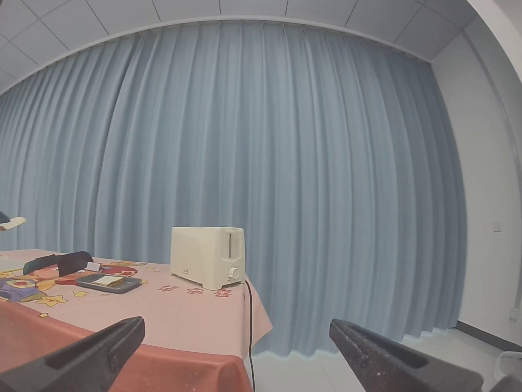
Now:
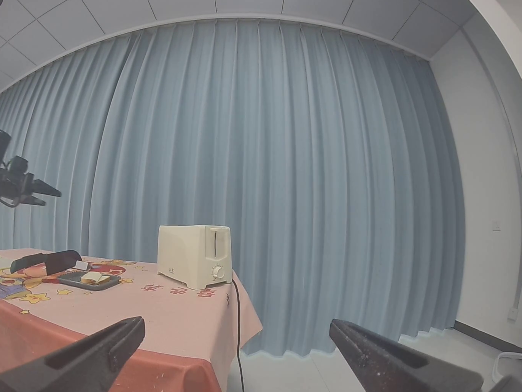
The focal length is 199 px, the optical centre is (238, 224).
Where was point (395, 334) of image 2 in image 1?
[399, 334]
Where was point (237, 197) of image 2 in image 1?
[244, 198]
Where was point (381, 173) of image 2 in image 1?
[385, 175]
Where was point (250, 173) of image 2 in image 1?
[256, 174]
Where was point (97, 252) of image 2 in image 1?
[103, 253]
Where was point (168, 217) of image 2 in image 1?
[175, 219]
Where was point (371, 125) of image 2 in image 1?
[374, 127]
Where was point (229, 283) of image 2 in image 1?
[242, 283]
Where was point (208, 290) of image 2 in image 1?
[224, 291]
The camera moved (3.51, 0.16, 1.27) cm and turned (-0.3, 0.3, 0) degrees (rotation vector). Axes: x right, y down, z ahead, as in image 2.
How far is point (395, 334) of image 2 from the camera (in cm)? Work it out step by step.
In image 1: (399, 334)
Lens distortion: too large to triangulate
Depth ~ 125.3 cm
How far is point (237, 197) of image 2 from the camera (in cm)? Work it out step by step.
In image 1: (244, 198)
Lens distortion: small
Corrected for the turn = (244, 198) rotated by (0.3, -0.3, 0) degrees = (243, 197)
Shift in x = 243 - 237 = 6 px, too small to triangulate
Depth ~ 130.0 cm
